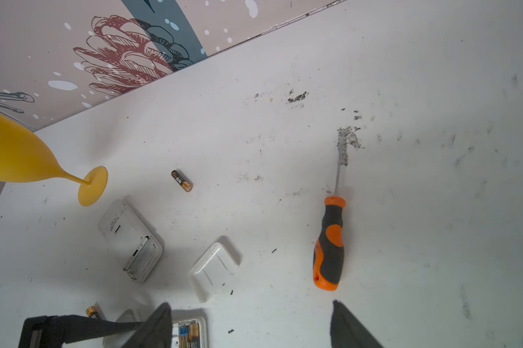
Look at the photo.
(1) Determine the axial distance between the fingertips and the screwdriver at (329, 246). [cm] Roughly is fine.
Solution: Roughly 9 cm ahead of the tips.
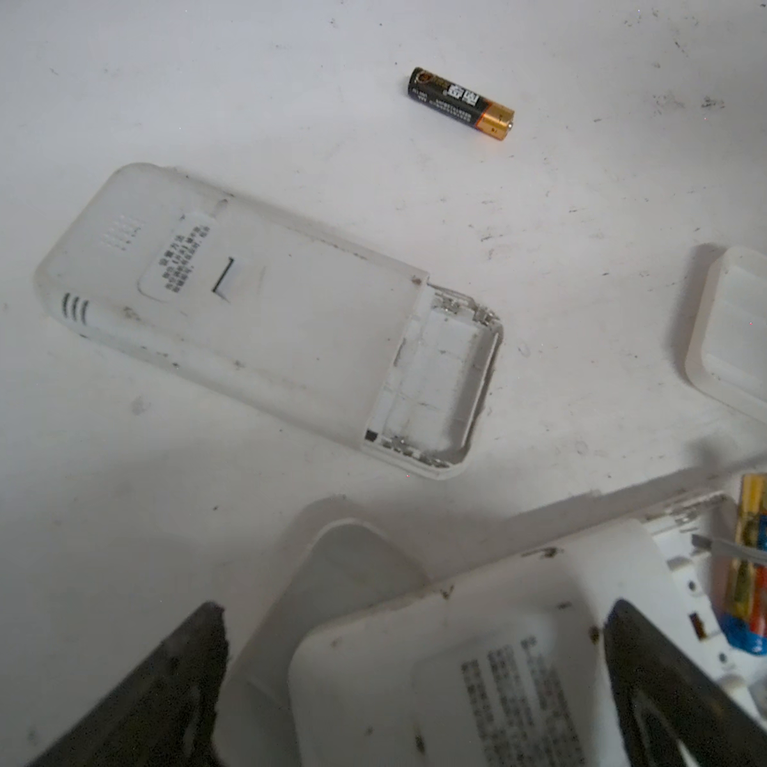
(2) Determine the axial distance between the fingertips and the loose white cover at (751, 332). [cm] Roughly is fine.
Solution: Roughly 8 cm ahead of the tips.
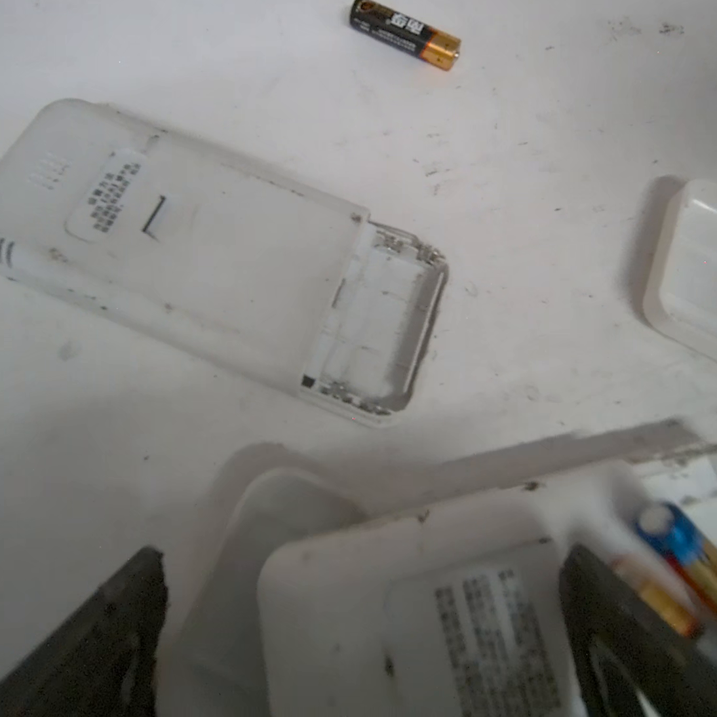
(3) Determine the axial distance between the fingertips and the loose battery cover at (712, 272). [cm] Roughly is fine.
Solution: Roughly 7 cm ahead of the tips.
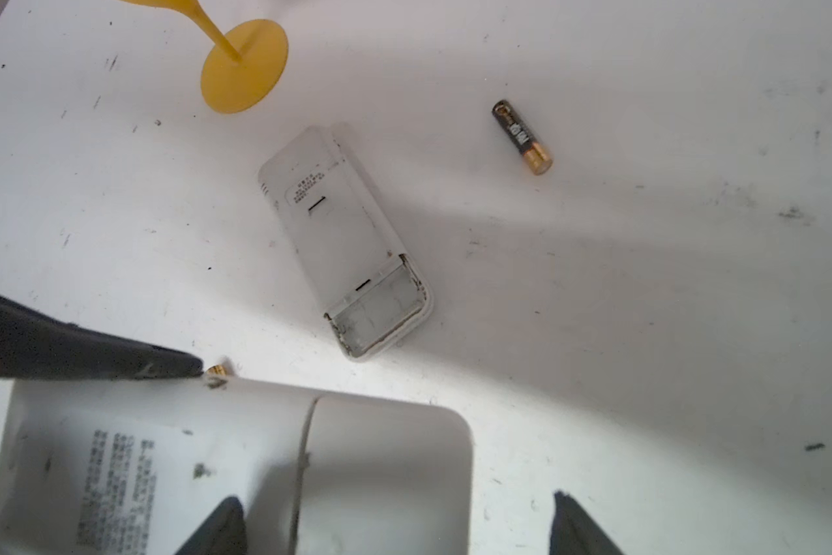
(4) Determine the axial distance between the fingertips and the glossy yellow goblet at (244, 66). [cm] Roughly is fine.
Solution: Roughly 28 cm ahead of the tips.
